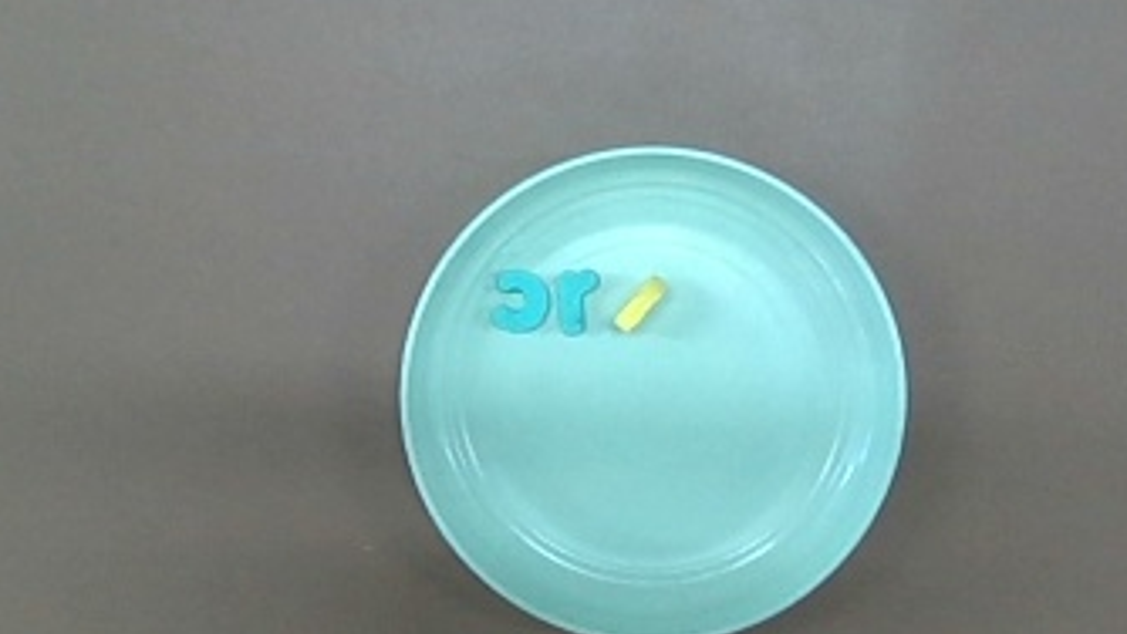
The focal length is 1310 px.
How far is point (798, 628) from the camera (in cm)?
54.3
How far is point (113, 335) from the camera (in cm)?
54.4
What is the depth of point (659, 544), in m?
0.53
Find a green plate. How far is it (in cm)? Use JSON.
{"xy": [656, 480], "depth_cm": 53.3}
